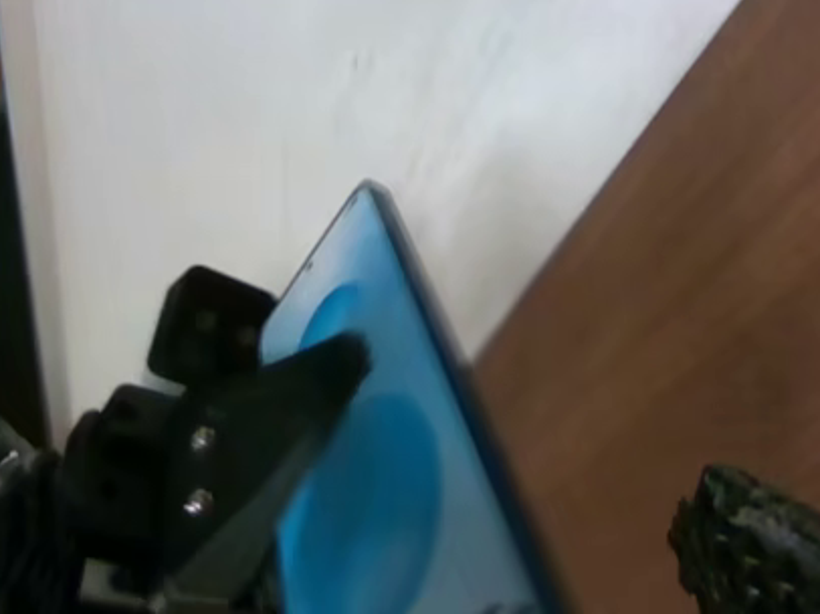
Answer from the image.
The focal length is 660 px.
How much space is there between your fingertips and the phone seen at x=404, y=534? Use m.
roughly 0.052 m
